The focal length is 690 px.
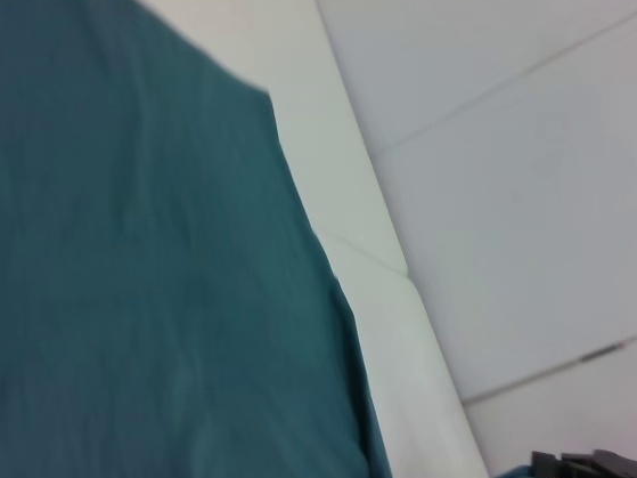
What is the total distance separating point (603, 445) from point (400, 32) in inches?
25.01

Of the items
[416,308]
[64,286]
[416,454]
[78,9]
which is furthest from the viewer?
[416,308]

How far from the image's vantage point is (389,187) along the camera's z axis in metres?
1.003

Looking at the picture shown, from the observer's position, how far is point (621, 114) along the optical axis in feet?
2.836

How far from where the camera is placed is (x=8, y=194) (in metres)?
0.342

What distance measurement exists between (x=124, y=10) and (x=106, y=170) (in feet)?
0.580

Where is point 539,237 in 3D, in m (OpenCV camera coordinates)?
(0.279, -0.001, 0.880)

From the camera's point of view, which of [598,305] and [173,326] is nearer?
[173,326]

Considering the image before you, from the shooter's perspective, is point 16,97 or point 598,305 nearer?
point 16,97

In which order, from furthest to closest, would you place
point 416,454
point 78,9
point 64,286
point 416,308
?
point 416,308 → point 416,454 → point 78,9 → point 64,286

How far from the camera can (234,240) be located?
1.729 feet

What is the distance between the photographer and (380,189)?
1002 millimetres

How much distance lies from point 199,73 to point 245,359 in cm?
27.4

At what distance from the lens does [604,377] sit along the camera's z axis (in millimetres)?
807

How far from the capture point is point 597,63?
894 mm

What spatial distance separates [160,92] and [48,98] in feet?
0.433

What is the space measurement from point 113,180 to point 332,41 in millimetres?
754

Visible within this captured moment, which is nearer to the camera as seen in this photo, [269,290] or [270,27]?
[269,290]

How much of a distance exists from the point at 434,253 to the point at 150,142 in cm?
54.5

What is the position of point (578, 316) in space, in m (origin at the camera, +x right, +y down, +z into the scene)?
(0.311, 0.093, 0.836)

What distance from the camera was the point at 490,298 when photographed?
893 millimetres

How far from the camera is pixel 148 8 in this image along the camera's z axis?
580 mm

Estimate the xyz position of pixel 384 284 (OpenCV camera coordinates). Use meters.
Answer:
(0.078, 0.054, 0.819)
